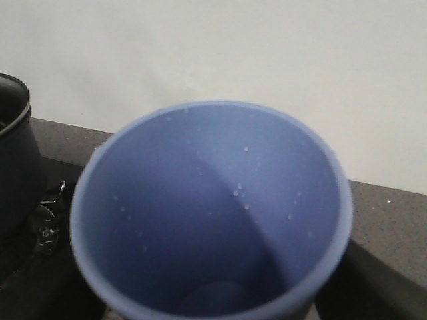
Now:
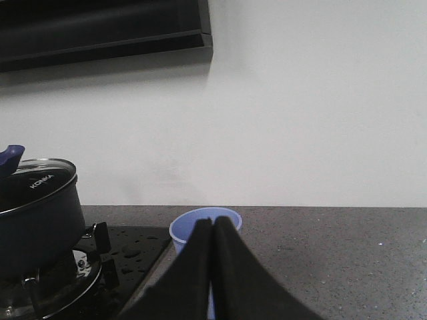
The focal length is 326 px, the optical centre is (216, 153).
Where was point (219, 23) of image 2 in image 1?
out of view
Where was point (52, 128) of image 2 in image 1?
[24, 14]
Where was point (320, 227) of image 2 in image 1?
[385, 223]
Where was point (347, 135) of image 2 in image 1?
out of view
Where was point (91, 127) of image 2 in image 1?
[77, 20]
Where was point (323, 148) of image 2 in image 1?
[416, 109]
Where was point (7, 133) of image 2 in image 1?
out of view
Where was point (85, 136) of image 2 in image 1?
[69, 33]
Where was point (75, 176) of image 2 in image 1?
[30, 112]
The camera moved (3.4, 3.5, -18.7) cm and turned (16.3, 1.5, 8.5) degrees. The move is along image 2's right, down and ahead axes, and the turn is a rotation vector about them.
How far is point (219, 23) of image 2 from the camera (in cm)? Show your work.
In image 1: out of view, so can't triangulate
Estimated depth ≈ 56.6 cm
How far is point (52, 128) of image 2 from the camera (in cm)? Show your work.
In image 1: (24, 14)
Lens distortion: small
Without the rotation = (24, 14) rotated by (-16.3, -1.5, -8.5) degrees = (14, 141)
Shift in x = 14 − 52 = -38 px
Pixels from centre = 14 − 216 = -202 px
Depth = (focal length × move right − pixels from centre × move ahead) ÷ shift = (326 × 3.4 − (-202) × (-18.7)) ÷ (-38) = (1108.4 − 3777.4) ÷ (-38) = -2669 ÷ (-38) = 70.2 cm
